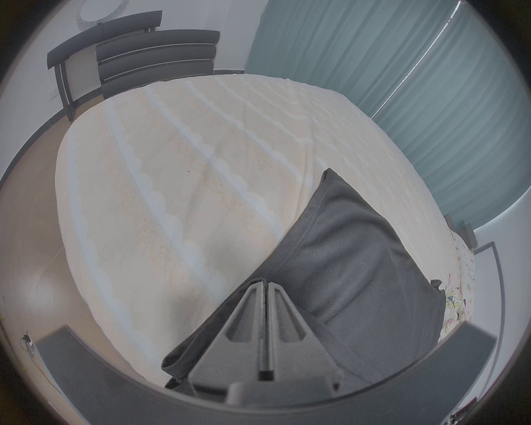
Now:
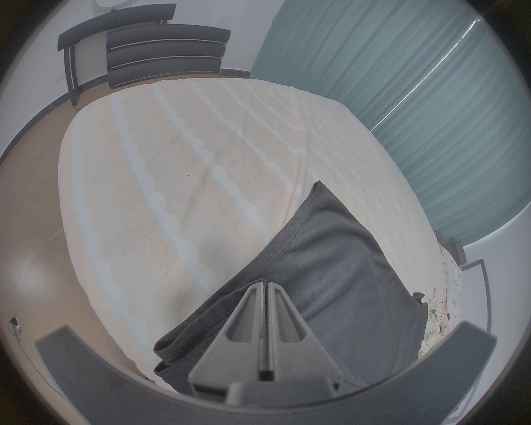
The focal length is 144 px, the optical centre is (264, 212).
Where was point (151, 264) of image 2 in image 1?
[153, 271]
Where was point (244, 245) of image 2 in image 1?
[255, 242]
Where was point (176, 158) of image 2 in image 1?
[174, 155]
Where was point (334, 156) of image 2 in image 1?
[340, 143]
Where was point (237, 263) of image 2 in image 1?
[249, 263]
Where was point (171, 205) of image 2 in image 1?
[171, 204]
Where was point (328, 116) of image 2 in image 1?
[328, 105]
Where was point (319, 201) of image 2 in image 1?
[331, 189]
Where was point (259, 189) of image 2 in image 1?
[267, 181]
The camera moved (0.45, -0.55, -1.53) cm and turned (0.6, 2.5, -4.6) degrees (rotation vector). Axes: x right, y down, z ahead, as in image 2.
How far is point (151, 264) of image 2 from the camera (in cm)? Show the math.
Same point in image 1: (153, 271)
Lens distortion: too large to triangulate
Depth by eye ≈ 9.8 cm
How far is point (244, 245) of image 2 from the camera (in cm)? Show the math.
Same point in image 1: (255, 242)
Lens distortion: small
Without the rotation = (255, 242) rotated by (-0.6, -2.5, 4.6) degrees = (246, 243)
Shift in x = 246 - 244 = 2 px, too small to triangulate
Depth by eye ≈ 14.0 cm
